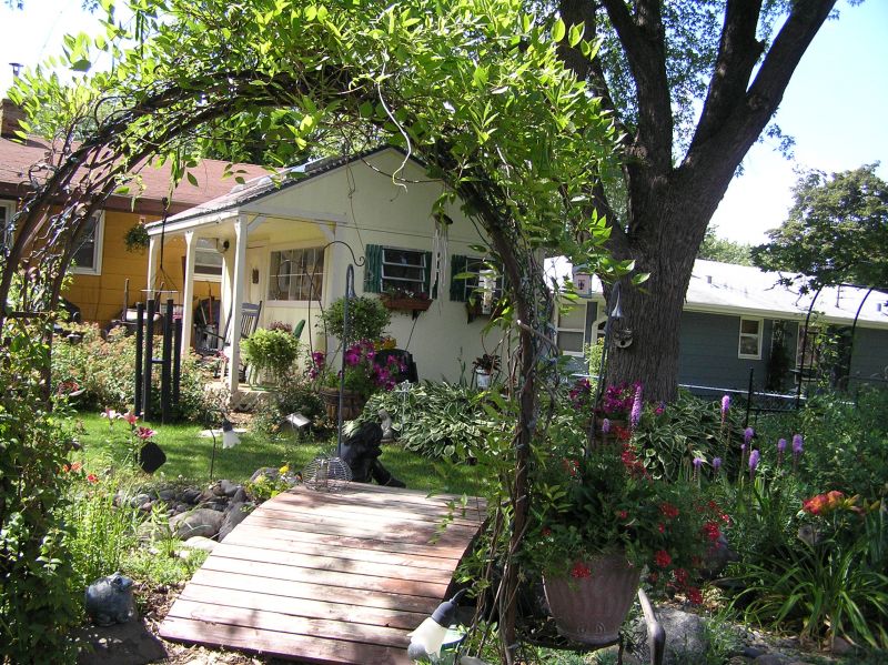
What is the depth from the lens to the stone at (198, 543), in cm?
524.2
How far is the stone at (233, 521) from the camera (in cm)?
544.1
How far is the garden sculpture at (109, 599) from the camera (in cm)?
398.0
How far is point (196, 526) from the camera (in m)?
5.59
